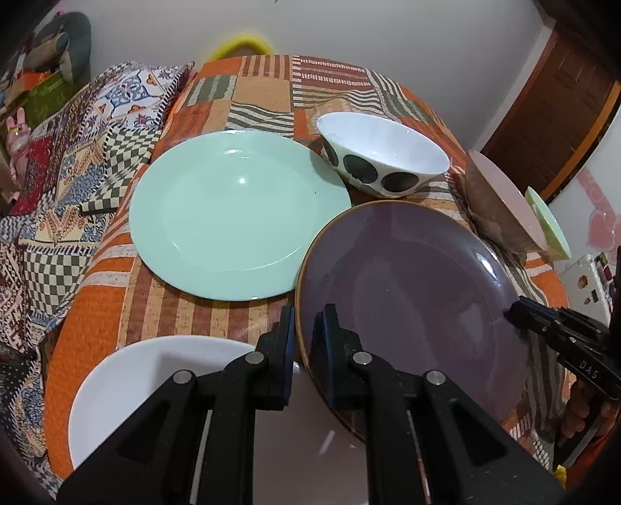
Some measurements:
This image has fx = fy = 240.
camera range to the spot at pixel (417, 89)	124.6 centimetres
est. distance the spot at pixel (387, 86) to the spot at pixel (236, 216)	56.2 centimetres
camera range to the spot at pixel (400, 141)	25.8 centimetres
the spot at pixel (396, 112) vs the spot at pixel (474, 268) depth delta	26.1 centimetres
the spot at pixel (387, 86) distance to camera	48.6 centimetres
